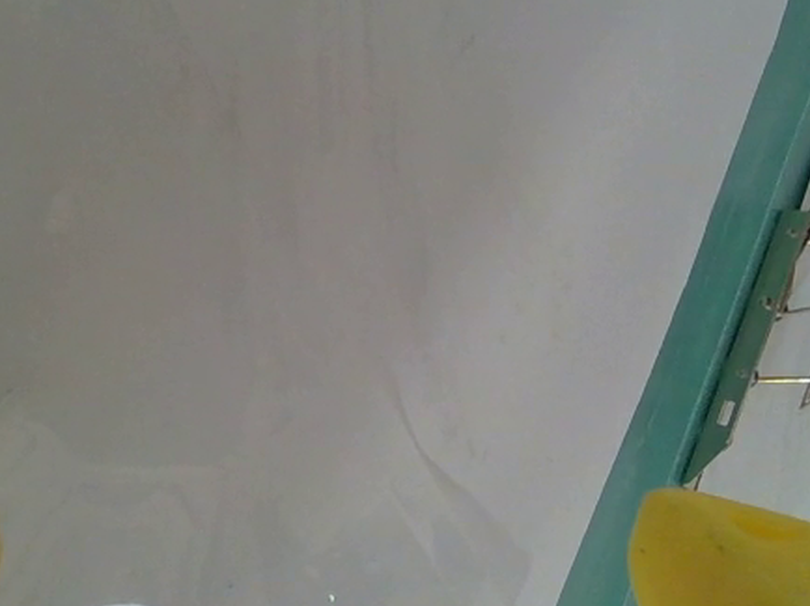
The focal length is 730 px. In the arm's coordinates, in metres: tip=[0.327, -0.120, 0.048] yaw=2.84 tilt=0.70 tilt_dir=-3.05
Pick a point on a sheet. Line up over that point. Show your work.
Sheet: pixel (275, 222)
Spot straight below the gripper: (182, 424)
Error right in the image ~ 0.018 m
Error up in the image ~ 0.032 m
Image right, in the arm's axes = (cos(yaw), sin(yaw)) = (cos(2.84), sin(2.84)) = (-0.955, 0.297)
Image up, in the arm's axes = (-sin(yaw), cos(yaw)) = (-0.297, -0.955)
Move = error right * image right + error up * image up = 0.018 * (-0.955, 0.297) + 0.032 * (-0.297, -0.955) = (-0.027, -0.025) m
Goal = tip + move = (0.327, -0.120) + (-0.027, -0.025) = (0.300, -0.145) m
Distance to move = sqrt((-0.027)**2 + (-0.025)**2) = 0.037 m
Lined up before the move (within 0.02 m)? 0.037 >= 0.02, so no
